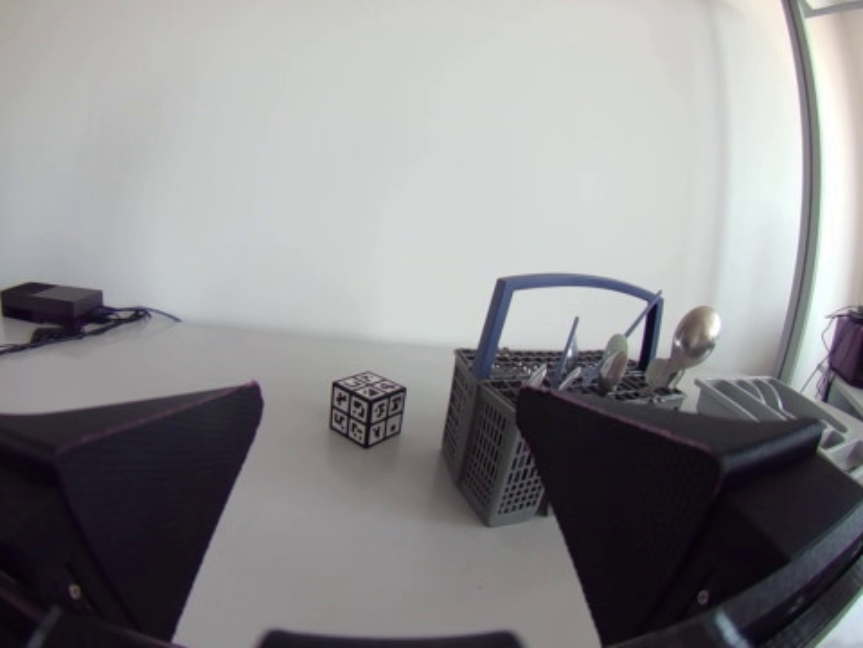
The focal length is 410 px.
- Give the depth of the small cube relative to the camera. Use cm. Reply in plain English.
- The small cube sits about 42.1 cm away.
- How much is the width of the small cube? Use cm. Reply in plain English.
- The small cube: about 7.9 cm.
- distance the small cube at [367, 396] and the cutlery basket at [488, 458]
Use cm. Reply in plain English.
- About 15.2 cm apart.
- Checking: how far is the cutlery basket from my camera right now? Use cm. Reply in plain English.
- Roughly 31.6 cm.
